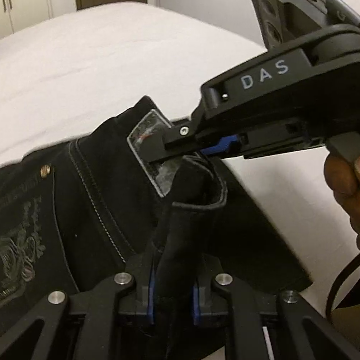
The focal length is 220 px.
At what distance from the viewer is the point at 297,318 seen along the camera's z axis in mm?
57

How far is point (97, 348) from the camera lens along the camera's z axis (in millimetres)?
49

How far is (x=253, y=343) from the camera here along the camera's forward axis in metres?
0.05

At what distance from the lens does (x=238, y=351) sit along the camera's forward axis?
0.05m

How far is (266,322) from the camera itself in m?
0.07

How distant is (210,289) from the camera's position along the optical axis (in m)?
0.08

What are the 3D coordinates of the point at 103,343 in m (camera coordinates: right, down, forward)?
(-0.023, 0.051, 0.051)

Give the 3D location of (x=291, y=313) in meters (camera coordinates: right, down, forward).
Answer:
(0.040, 0.047, 0.061)

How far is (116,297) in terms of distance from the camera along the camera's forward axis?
74 mm

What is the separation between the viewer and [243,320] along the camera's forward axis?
0.199 feet

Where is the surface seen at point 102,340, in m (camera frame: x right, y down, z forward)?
(-0.023, 0.050, 0.052)

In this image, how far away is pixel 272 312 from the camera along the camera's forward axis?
6.7 cm
